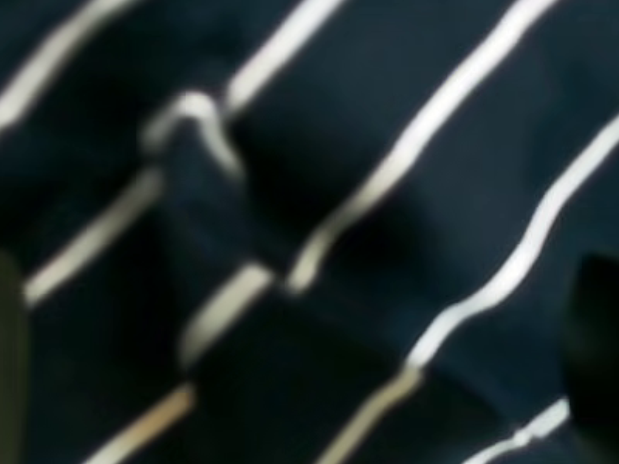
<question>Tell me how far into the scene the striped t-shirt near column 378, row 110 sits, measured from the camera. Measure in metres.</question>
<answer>approximately 0.134 m</answer>
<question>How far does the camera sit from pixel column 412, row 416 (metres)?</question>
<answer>approximately 0.138 m</answer>
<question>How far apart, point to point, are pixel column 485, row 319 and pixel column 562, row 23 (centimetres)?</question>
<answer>approximately 4.8 cm</answer>
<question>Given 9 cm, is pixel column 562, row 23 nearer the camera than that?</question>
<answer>no</answer>
